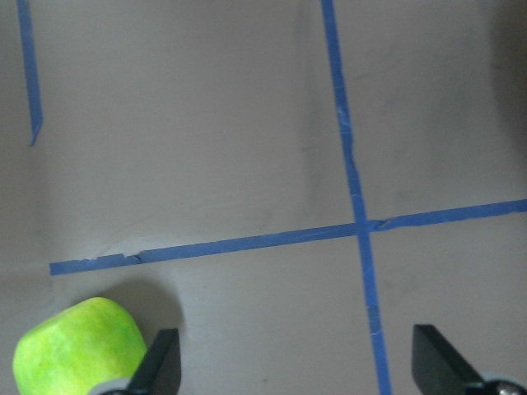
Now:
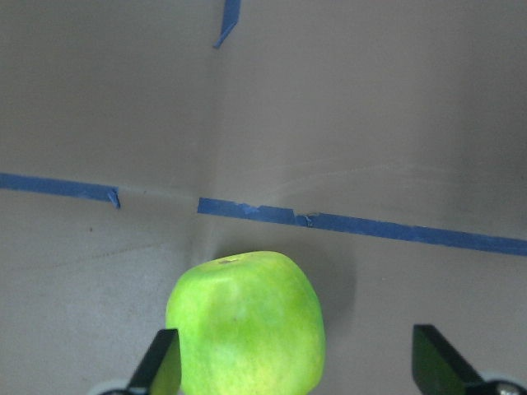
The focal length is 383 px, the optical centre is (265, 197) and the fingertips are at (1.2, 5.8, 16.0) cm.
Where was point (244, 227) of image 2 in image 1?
[89, 277]
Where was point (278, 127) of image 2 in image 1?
[96, 193]
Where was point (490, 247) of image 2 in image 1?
[279, 241]
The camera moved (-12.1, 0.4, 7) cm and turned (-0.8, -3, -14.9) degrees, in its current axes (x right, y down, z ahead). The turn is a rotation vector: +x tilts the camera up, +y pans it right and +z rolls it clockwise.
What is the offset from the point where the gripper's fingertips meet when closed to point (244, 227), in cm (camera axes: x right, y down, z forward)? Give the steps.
Same point in image 1: (89, 277)
Lens distortion: small
Without the rotation = (89, 277) rotated by (0.8, 3, 14.9) degrees = (99, 226)
Disparity in x = 99 − 244 = -145 px
Pixels from centre = 99 − 265 = -166 px
Depth = (focal length × move right − pixels from centre × move ahead) ÷ disparity = (383 × (-12.1) − (-166) × 7) ÷ (-145) = (-4634.3 − (-1162)) ÷ (-145) = -3472.3 ÷ (-145) = 23.9 cm
Right of the camera = (x − centre x) × depth ÷ focal length = (244 − 265) × 23.9 ÷ 383 = -1.3 cm
Down from the camera = (y − centre y) × depth ÷ focal length = (227 − 197) × 23.9 ÷ 383 = 1.9 cm
From the fingertips = (right, down, depth) − fingertips = (-1.3, 1.9, 23.9) − (1.2, 5.8, 16.0) = (-2.5, -3.9, 7.9) cm
Between the fingers? no
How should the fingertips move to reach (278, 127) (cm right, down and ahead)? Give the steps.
Same point in image 1: (96, 193)
Lens distortion: small
Without the rotation = (96, 193) rotated by (0.8, 3, 14.9) degrees = (126, 148)
Disparity in x = 126 − 278 = -152 px
Pixels from centre = 126 − 265 = -139 px
Depth = (focal length × move right − pixels from centre × move ahead) ÷ disparity = (383 × (-12.1) − (-139) × 7) ÷ (-152) = (-4634.3 − (-973)) ÷ (-152) = -3661.3 ÷ (-152) = 24.1 cm
Right of the camera = (x − centre x) × depth ÷ focal length = (278 − 265) × 24.1 ÷ 383 = 0.8 cm
Down from the camera = (y − centre y) × depth ÷ focal length = (127 − 197) × 24.1 ÷ 383 = -4.4 cm
From the fingertips = (right, down, depth) − fingertips = (0.8, -4.4, 24.1) − (1.2, 5.8, 16.0) = (-0.4, -10.2, 8.1) cm
Between the fingers? no
